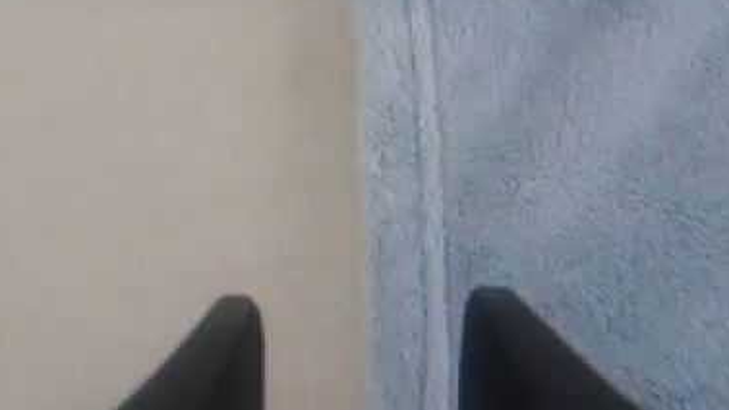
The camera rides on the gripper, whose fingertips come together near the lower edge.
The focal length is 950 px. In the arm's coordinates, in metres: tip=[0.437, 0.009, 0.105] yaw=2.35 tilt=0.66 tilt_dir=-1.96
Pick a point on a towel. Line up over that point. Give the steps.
Towel: pixel (675, 213)
Going straight down, the gripper lands at: (520, 396)
Gap right in the picture: about 0.041 m
Gap up in the picture: about 0.046 m
Picture right, in the arm's axes = (cos(yaw), sin(yaw)) = (cos(2.35), sin(2.35)) = (-0.703, 0.711)
Picture up, in the arm's axes = (-sin(yaw), cos(yaw)) = (-0.711, -0.703)
Move = gap right * picture right + gap up * picture up = 0.041 * (-0.703, 0.711) + 0.046 * (-0.711, -0.703) = (-0.062, -0.003) m
Target = tip + move = (0.437, 0.009) + (-0.062, -0.003) = (0.375, 0.006) m
Distance to move = sqrt((-0.062)^2 + (-0.003)^2) = 0.062 m
Already lined up (within 0.02 m)? 0.062 >= 0.02, so no
